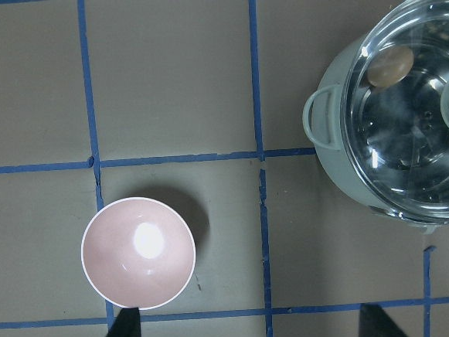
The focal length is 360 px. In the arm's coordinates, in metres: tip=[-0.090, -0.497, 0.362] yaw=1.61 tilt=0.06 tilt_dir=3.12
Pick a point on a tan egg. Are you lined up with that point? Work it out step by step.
Tan egg: pixel (391, 65)
Going straight down, the gripper lands at: (228, 213)
Offset right in the image ≈ 0.197 m
Offset up in the image ≈ 0.186 m
Image right, in the arm's axes = (cos(yaw), sin(yaw)) = (cos(1.61), sin(1.61)) = (-0.039, 0.999)
Image up, in the arm's axes = (-sin(yaw), cos(yaw)) = (-0.999, -0.039)
Move = offset right × image right + offset up × image up = 0.197 × (-0.039, 0.999) + 0.186 × (-0.999, -0.039) = (-0.193, 0.190) m
Goal = tip + move = (-0.090, -0.497) + (-0.193, 0.190) = (-0.283, -0.307) m
Distance to move = √((-0.193)² + 0.190²) = 0.271 m
Lined up (within 0.02 m)? 0.271 ≥ 0.02, so no
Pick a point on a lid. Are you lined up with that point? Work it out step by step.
Lid: pixel (403, 107)
Going straight down, the gripper lands at: (228, 213)
Offset right in the image ≈ 0.231 m
Offset up in the image ≈ 0.141 m
Image right, in the arm's axes = (cos(yaw), sin(yaw)) = (cos(1.61), sin(1.61)) = (-0.039, 0.999)
Image up, in the arm's axes = (-sin(yaw), cos(yaw)) = (-0.999, -0.039)
Move = offset right × image right + offset up × image up = 0.231 × (-0.039, 0.999) + 0.141 × (-0.999, -0.039) = (-0.150, 0.225) m
Goal = tip + move = (-0.090, -0.497) + (-0.150, 0.225) = (-0.240, -0.272) m
Distance to move = √((-0.150)² + 0.225²) = 0.270 m
Lined up (within 0.02 m)? 0.270 ≥ 0.02, so no
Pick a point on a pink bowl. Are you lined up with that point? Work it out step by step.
Pink bowl: pixel (137, 243)
Going straight down, the gripper lands at: (228, 213)
Offset right in the image ≈ -0.137 m
Offset up in the image ≈ -0.043 m
Image right, in the arm's axes = (cos(yaw), sin(yaw)) = (cos(1.61), sin(1.61)) = (-0.039, 0.999)
Image up, in the arm's axes = (-sin(yaw), cos(yaw)) = (-0.999, -0.039)
Move = offset right × image right + offset up × image up = -0.137 × (-0.039, 0.999) + (-0.043) × (-0.999, -0.039) = (0.048, -0.135) m
Goal = tip + move = (-0.090, -0.497) + (0.048, -0.135) = (-0.042, -0.632) m
Distance to move = √(0.048² + (-0.135)²) = 0.143 m
Lined up (within 0.02 m)? 0.143 ≥ 0.02, so no
